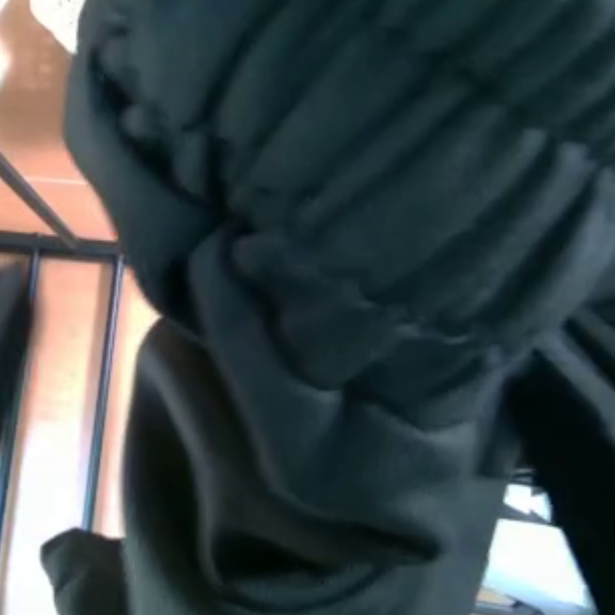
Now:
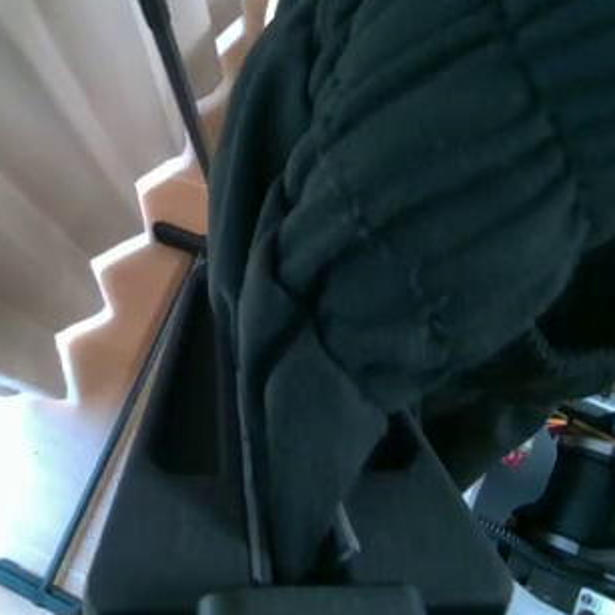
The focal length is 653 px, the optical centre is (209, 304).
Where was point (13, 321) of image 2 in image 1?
out of view
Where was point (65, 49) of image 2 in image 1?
out of view
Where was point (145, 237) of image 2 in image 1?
out of view
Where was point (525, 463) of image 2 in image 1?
hidden
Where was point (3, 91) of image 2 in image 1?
out of view
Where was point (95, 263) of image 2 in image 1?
out of view
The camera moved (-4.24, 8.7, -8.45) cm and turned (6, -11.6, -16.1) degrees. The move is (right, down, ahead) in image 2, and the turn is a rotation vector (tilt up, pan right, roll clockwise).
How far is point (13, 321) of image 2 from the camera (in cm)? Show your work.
Match in image 1: out of view, so can't triangulate
Estimated depth ≈ 112.6 cm
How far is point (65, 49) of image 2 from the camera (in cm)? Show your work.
Match in image 1: out of view, so can't triangulate
Estimated depth ≈ 102.2 cm
